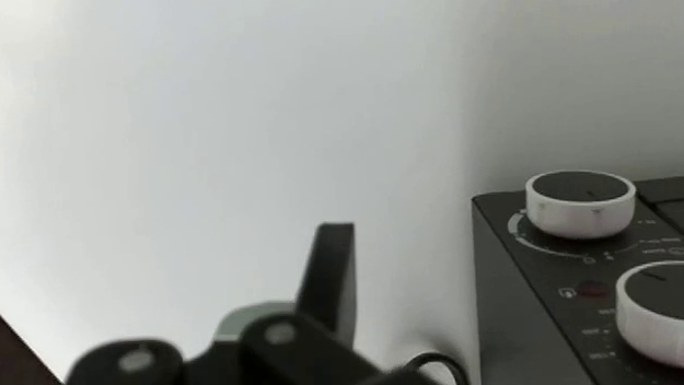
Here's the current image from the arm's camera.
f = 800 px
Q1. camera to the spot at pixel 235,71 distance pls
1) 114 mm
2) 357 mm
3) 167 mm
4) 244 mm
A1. 2) 357 mm

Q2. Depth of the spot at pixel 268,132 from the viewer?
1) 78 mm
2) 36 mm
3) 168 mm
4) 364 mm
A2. 4) 364 mm

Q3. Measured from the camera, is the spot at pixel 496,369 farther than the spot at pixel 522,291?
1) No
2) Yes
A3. 2) Yes

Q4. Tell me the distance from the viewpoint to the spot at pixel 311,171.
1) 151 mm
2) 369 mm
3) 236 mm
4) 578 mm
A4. 2) 369 mm

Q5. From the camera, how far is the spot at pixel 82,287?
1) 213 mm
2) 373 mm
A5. 2) 373 mm

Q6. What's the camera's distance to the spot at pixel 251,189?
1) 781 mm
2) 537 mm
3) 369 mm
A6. 3) 369 mm

